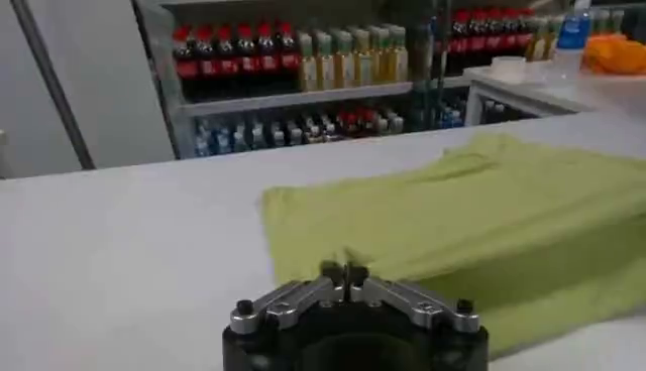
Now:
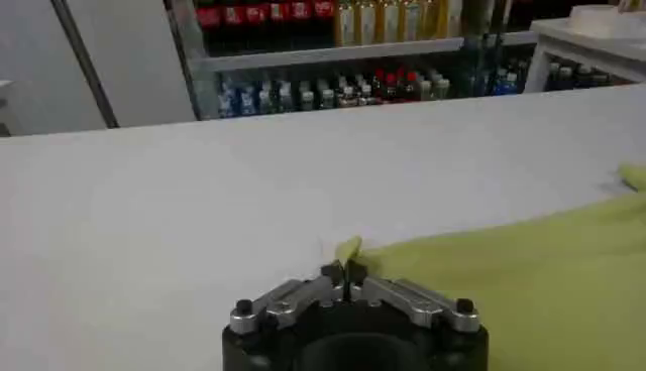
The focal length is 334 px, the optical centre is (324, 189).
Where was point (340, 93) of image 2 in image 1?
[307, 131]
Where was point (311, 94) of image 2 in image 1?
[281, 133]
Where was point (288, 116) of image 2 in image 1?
[261, 152]
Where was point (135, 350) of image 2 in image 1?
[155, 310]
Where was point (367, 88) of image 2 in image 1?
[331, 126]
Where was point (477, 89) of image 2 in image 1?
[427, 124]
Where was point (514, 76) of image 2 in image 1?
[458, 112]
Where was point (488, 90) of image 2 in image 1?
[435, 124]
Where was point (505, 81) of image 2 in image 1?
[451, 116]
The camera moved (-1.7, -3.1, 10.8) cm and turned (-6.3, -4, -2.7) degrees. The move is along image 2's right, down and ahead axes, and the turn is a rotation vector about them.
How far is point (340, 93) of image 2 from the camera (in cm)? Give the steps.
In image 1: (307, 131)
Lens distortion: small
Corrected for the turn = (307, 131) rotated by (6.3, 4, 2.7) degrees = (334, 92)
Parallax in x = 334 - 340 = -6 px, too small to triangulate
Depth ~ 122.0 cm
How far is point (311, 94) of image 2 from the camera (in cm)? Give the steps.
In image 1: (281, 133)
Lens distortion: small
Corrected for the turn = (281, 133) rotated by (6.3, 4, 2.7) degrees = (307, 93)
Parallax in x = 307 - 311 = -4 px, too small to triangulate
Depth ~ 120.5 cm
